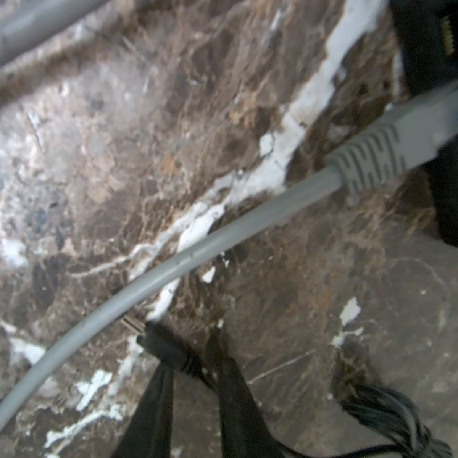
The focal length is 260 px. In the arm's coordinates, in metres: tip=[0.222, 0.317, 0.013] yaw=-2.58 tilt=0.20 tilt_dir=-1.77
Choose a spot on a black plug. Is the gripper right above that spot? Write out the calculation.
Black plug: at (167, 351)
Going straight down, the gripper lands at: (193, 366)
Error right in the picture ≈ -0.010 m
Error up in the picture ≈ 0.011 m
Picture right, in the arm's axes = (cos(yaw), sin(yaw)) = (cos(-2.58), sin(-2.58)) = (-0.846, -0.533)
Picture up, in the arm's axes = (-sin(yaw), cos(yaw)) = (0.533, -0.846)
Move = error right × picture right + error up × picture up = -0.010 × (-0.846, -0.533) + 0.011 × (0.533, -0.846) = (0.014, -0.004) m
Goal = tip + move = (0.222, 0.317) + (0.014, -0.004) = (0.236, 0.313) m
Length of the move = √(0.014² + (-0.004)²) = 0.015 m
Lined up (within 0.02 m)? 0.015 < 0.02, so yes
